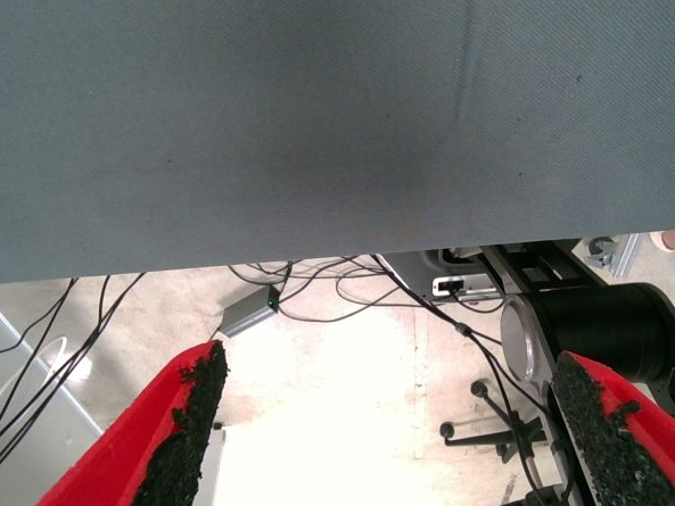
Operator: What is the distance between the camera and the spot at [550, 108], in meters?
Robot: 0.182
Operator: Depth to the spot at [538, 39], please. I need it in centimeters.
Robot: 16.5
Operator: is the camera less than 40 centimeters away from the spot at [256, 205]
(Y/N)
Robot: Y.
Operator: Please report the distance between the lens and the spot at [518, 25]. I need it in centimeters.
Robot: 16.2
